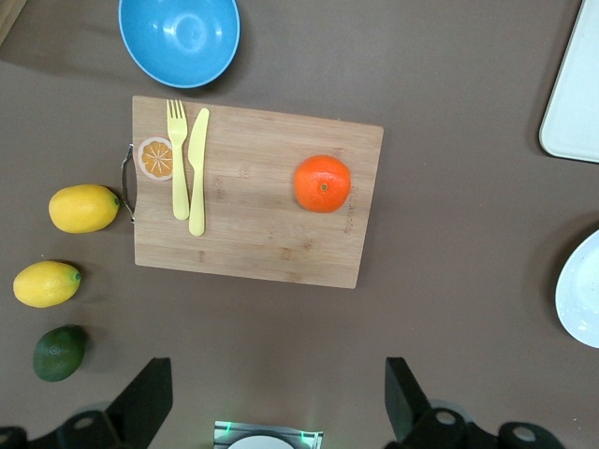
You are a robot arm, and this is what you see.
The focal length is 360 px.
The real-world distance between the surface at [171, 323] and the surface at [349, 349] is approximately 28.9cm.
The surface at [224, 86] lies at roughly 47.3cm from the camera.
The depth of the surface at [349, 349] is 59.2cm.
From where the picture was taken, the surface at [537, 311] is about 58.0cm away.
In camera coordinates, the surface at [171, 323] has a depth of 57.3cm.
Comparing the surface at [429, 314] and the surface at [395, 396], the more distant object is the surface at [429, 314].
From where the picture was taken, the surface at [168, 399] is about 14.7cm away.
The distance of the surface at [168, 399] from the surface at [537, 311] is about 61.7cm.
